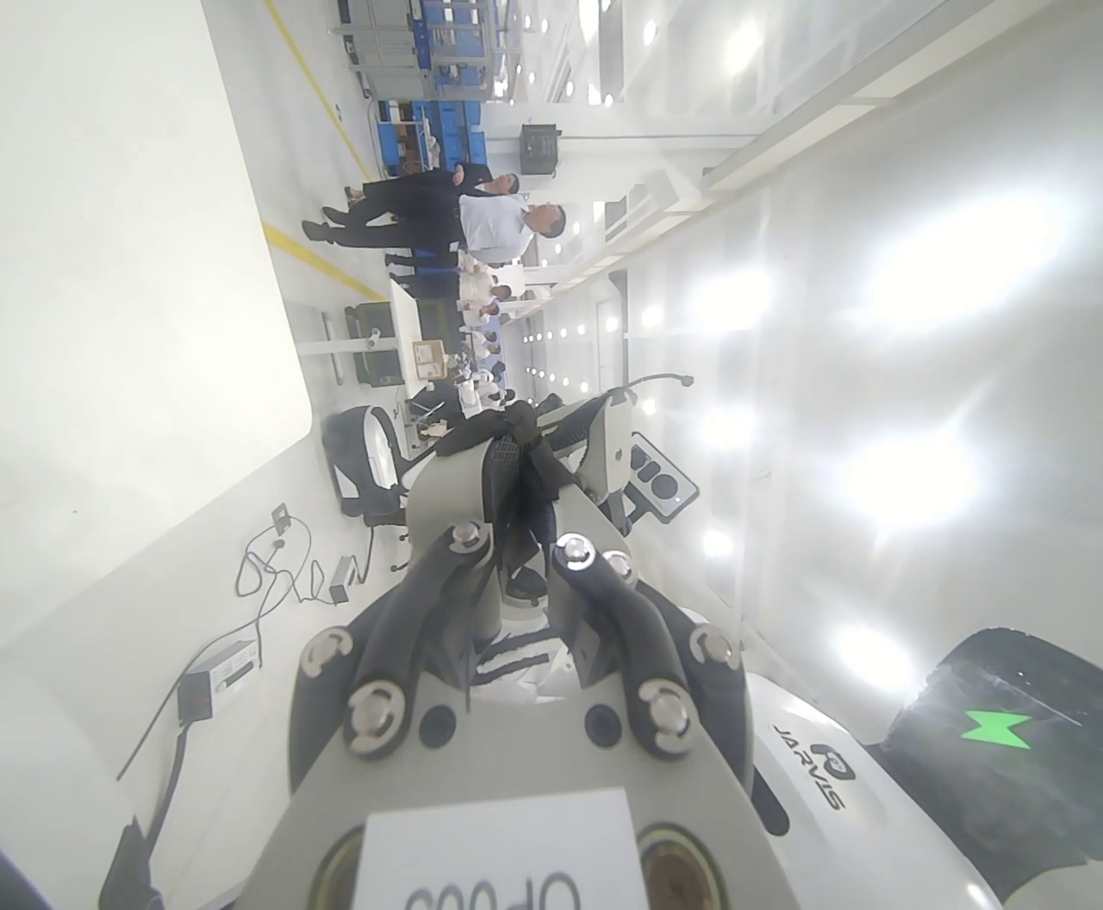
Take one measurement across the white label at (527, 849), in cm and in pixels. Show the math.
Physical size ≈ 3.4 cm
Edges: (363, 849), (636, 849)
Apparent size = 636 - 363 = 273 px
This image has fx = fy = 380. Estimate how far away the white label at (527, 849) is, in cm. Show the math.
Depth = focal length × physical size / apparent size = 380 × 3.4 / 273 = 4.7 cm
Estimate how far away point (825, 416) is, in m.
4.00
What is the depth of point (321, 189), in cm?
291.3
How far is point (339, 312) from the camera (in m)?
2.90
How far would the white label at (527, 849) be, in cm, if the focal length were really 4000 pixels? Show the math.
Depth = focal length × physical size / apparent size = 4000 × 3.4 / 273 = 49.8 cm
